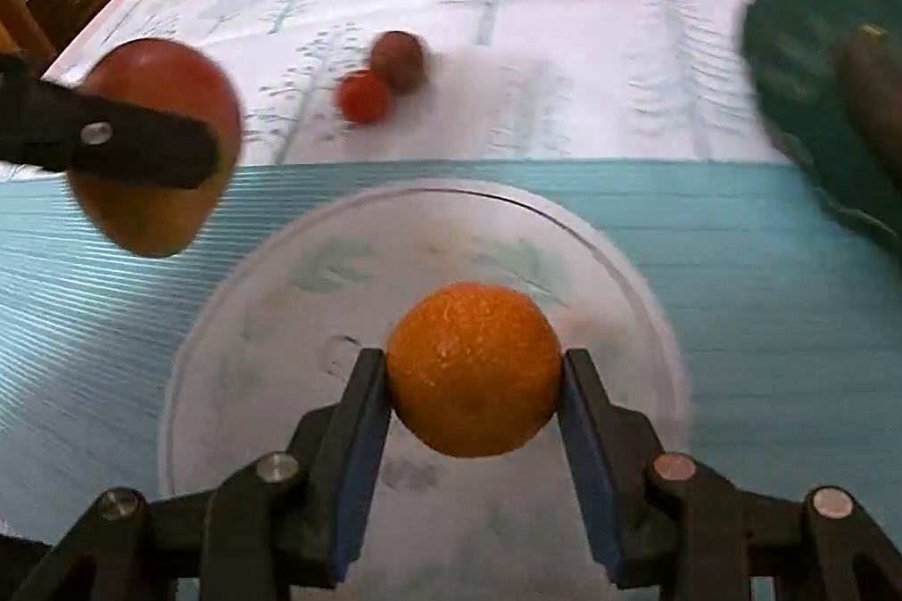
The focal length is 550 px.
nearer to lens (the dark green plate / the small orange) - the small orange
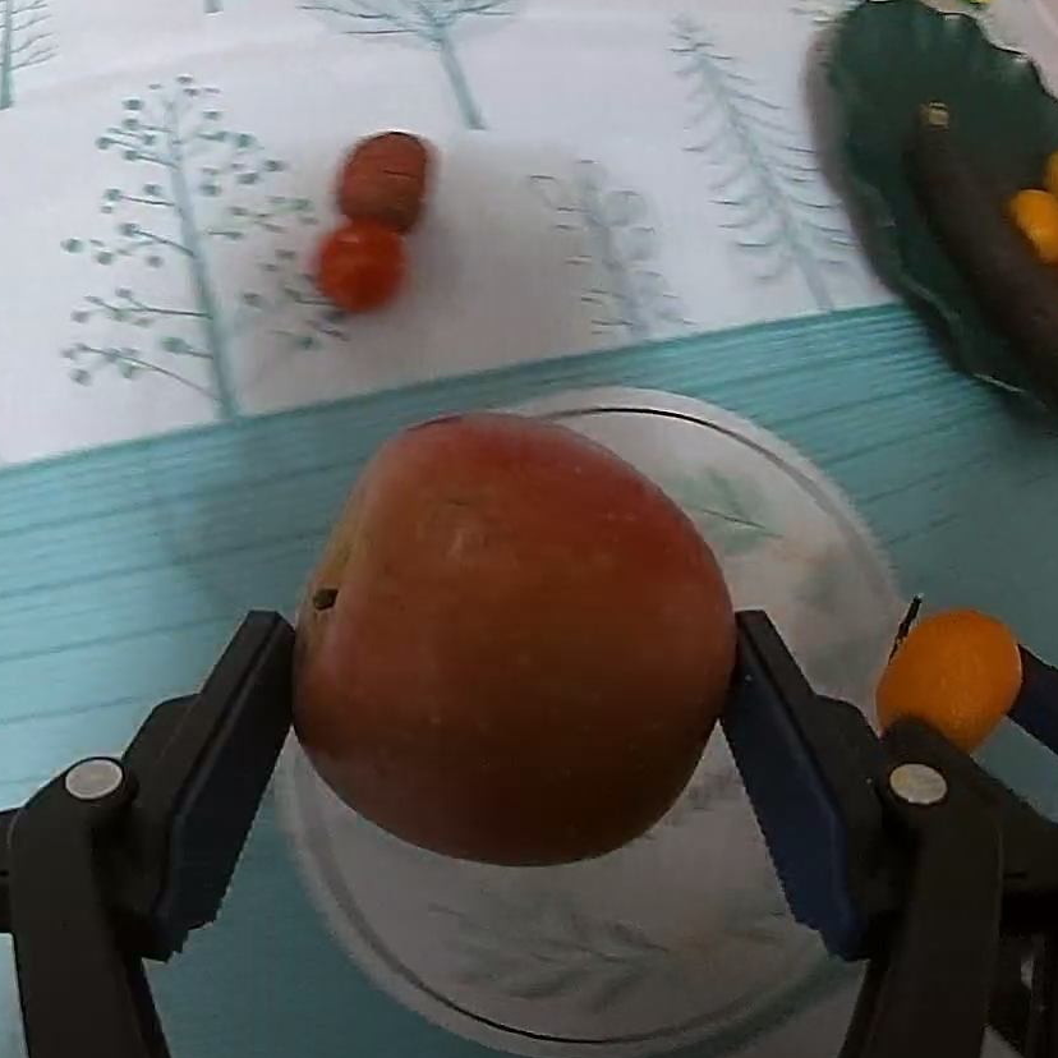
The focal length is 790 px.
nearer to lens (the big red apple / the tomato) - the big red apple
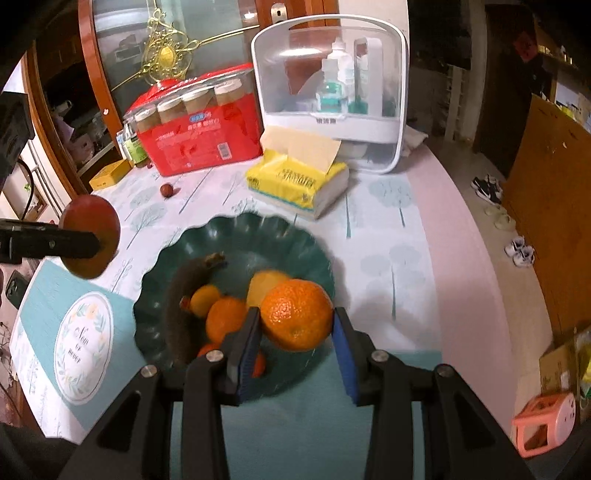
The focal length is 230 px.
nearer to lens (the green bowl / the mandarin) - the mandarin
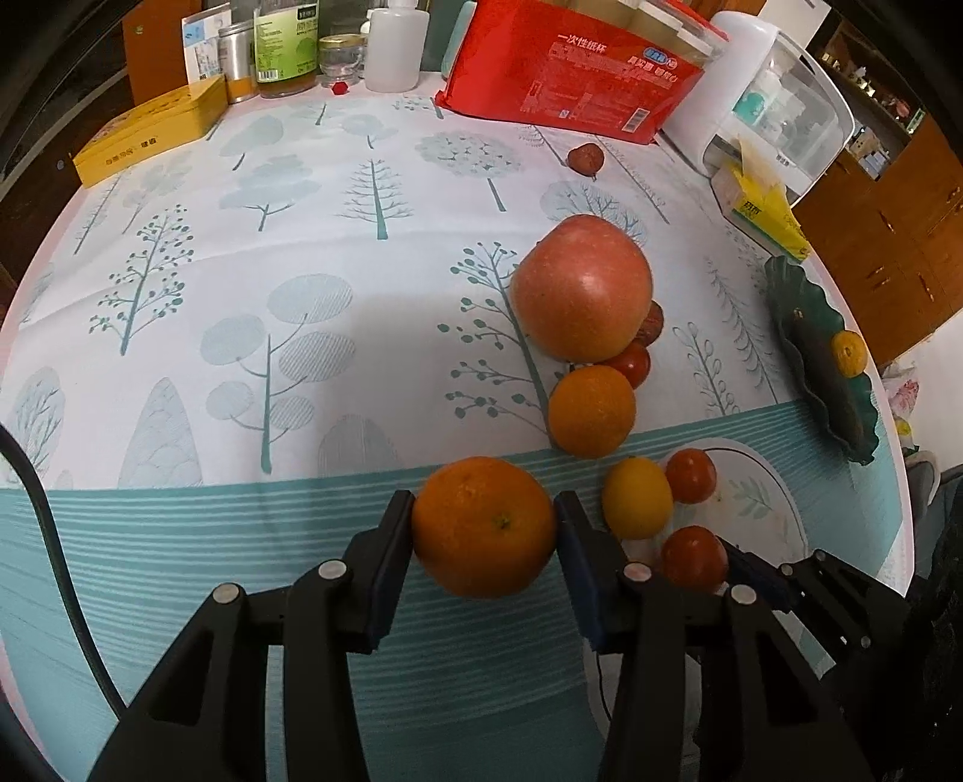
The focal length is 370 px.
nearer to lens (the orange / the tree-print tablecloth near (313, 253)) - the orange
